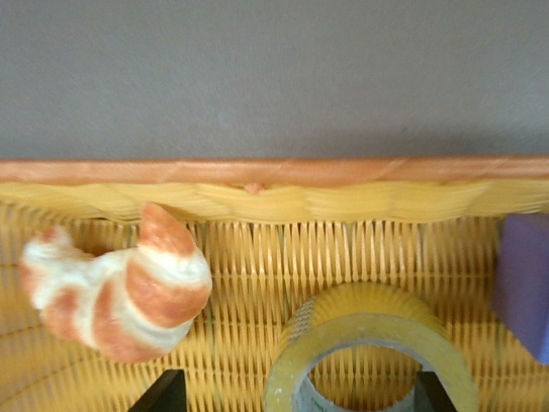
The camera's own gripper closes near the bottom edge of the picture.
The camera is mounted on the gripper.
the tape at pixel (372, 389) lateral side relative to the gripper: right
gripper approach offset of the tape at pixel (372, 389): 9 centimetres
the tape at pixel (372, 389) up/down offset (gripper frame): down by 4 centimetres
